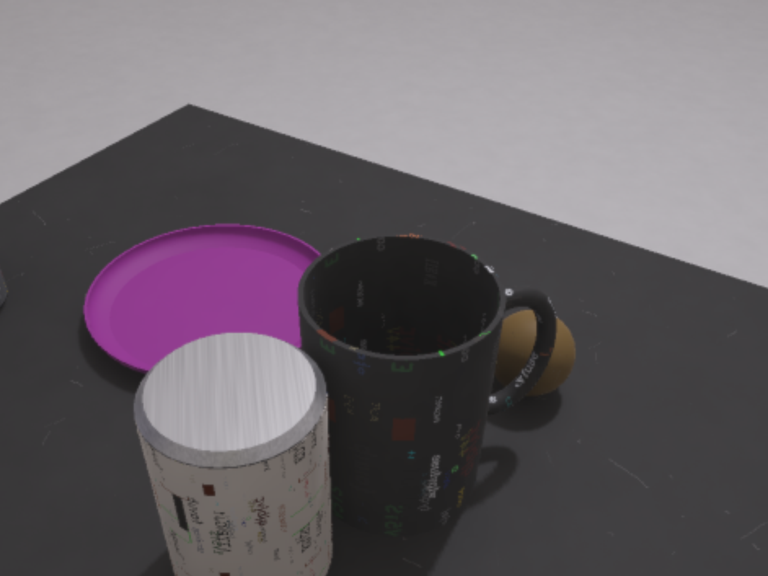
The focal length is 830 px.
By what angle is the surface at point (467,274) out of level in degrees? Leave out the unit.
89
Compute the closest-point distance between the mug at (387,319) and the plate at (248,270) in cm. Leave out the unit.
5.3
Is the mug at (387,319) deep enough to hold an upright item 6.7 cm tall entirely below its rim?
yes
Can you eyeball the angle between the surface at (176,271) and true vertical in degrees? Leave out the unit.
90
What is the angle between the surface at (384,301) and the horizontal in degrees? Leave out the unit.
89
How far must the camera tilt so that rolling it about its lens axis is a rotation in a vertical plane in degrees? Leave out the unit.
37
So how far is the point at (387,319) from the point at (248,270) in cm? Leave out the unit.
17.1
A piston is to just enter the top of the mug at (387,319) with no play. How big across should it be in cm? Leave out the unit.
8.5
